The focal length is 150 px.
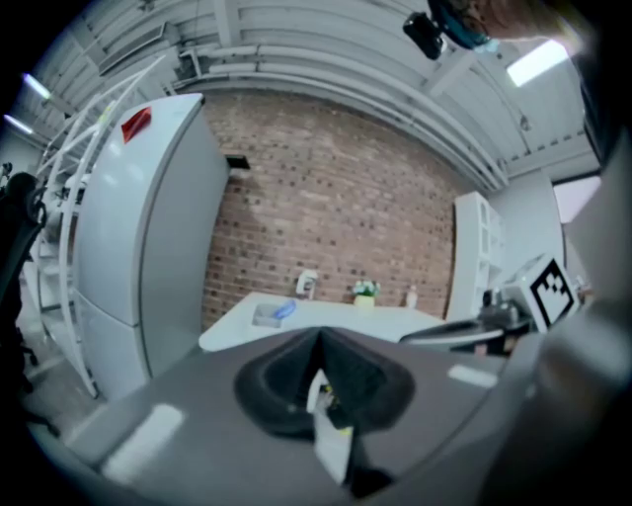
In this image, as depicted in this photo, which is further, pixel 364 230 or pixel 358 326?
pixel 364 230

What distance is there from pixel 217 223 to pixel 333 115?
132.3 centimetres

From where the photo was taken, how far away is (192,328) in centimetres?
64.2

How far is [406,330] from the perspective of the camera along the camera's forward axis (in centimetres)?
59.2

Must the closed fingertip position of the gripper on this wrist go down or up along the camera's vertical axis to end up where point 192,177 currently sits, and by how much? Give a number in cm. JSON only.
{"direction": "up", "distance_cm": 37.4}

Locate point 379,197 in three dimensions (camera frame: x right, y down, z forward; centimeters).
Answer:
(49.5, -44.6, 108.3)

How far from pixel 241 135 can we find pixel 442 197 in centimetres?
197.8

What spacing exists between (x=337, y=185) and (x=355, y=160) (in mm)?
302

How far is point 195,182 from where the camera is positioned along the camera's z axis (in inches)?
20.01

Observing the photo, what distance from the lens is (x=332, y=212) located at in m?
1.001

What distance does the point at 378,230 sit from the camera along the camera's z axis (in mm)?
1069

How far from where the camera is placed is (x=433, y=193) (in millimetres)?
1221

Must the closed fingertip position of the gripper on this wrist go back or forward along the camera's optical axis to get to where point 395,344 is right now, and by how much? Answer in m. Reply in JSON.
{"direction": "back", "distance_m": 0.042}

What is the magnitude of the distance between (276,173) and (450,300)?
6.357 ft

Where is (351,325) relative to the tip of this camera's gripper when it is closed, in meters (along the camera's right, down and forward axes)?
(0.142, 0.263, 0.498)

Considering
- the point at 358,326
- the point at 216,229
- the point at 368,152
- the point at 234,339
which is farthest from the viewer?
the point at 368,152

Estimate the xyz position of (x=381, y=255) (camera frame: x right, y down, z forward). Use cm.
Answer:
(48.7, 1.4, 106.8)

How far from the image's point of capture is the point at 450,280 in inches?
49.01

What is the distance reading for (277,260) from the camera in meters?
0.924

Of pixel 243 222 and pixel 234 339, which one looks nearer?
pixel 234 339

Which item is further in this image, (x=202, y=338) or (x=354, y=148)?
(x=354, y=148)

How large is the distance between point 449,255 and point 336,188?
1353 mm

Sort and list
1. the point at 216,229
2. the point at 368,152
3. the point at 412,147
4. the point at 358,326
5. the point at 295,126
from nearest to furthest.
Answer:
the point at 358,326, the point at 216,229, the point at 295,126, the point at 368,152, the point at 412,147

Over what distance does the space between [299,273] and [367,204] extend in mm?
712

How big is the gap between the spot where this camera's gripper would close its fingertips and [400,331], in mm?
670

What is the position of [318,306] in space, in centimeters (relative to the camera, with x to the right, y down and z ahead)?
(0.9, 30.2, 81.5)

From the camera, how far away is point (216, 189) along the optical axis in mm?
715
